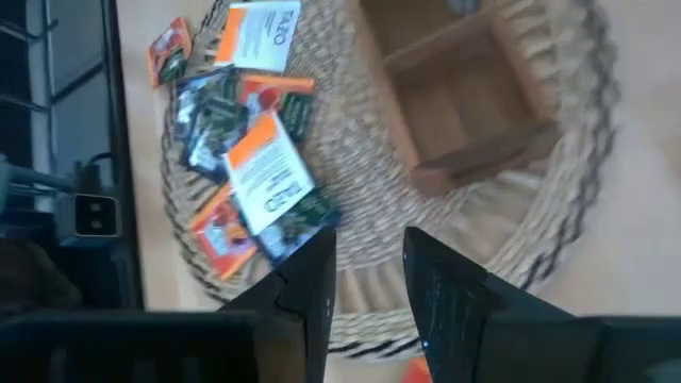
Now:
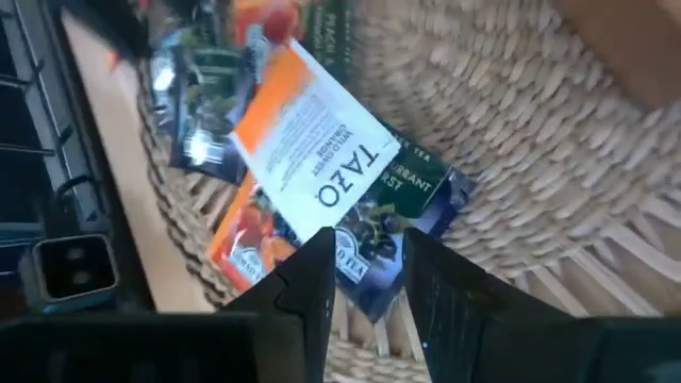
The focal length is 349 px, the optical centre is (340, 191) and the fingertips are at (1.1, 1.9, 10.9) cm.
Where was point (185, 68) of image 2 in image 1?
[204, 105]
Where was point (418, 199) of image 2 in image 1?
[317, 217]
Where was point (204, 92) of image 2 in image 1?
[213, 123]
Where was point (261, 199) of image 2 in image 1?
[233, 198]
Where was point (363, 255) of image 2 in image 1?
[282, 242]
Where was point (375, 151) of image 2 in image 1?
[301, 186]
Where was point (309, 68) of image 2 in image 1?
[278, 130]
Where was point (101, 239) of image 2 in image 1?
[113, 201]
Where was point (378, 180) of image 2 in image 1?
[299, 202]
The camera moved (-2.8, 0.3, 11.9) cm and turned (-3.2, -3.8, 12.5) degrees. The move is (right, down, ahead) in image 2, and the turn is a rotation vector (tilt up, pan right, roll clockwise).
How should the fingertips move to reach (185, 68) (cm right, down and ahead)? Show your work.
In image 1: (204, 105)
Lens distortion: small
With the camera's turn undone = (204, 105) rotated by (3.2, 3.8, -12.5) degrees = (211, 115)
Parallax in y = 115 - 68 = 47 px
Pixels from centre = 115 - 191 = -76 px
Depth = (focal length · move down - pixels from centre · move ahead) / parallax = (349 · 0.3 - (-76) · 11.9) / 47 = (104.7 - (-904.4)) / 47 = 1009.1 / 47 = 21.5 cm
Right of the camera = (x - centre x) · depth / focal length = (185 - 340) · 21.5 / 349 = -9.5 cm
Down from the camera = (y - centre y) · depth / focal length = (68 - 191) · 21.5 / 349 = -7.6 cm
Offset = (right, down, depth) - fingertips = (-9.5, -7.6, 21.5) - (1.1, 1.9, 10.9) = (-10.6, -9.5, 10.6) cm
Would closing now pinch that exact spot? no
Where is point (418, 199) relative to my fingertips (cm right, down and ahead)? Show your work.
In image 1: (317, 217)
Lens distortion: small
With the camera's turn undone = (317, 217) rotated by (3.2, 3.8, -12.5) degrees = (344, 199)
Parallax in x = 344 - 418 = -74 px
Pixels from centre = 344 - 340 = 4 px
Depth = (focal length · move right - pixels from centre · move ahead) / parallax = (349 · (-2.8) - 4 · 11.9) / (-74) = (-977.2 - 47.6) / (-74) = -1024.8 / (-74) = 13.8 cm
Right of the camera = (x - centre x) · depth / focal length = (418 - 340) · 13.8 / 349 = 3.1 cm
Down from the camera = (y - centre y) · depth / focal length = (199 - 191) · 13.8 / 349 = 0.3 cm
Offset = (right, down, depth) - fingertips = (3.1, 0.3, 13.8) - (1.1, 1.9, 10.9) = (2.0, -1.6, 2.9) cm
Would closing now pinch that exact spot? no
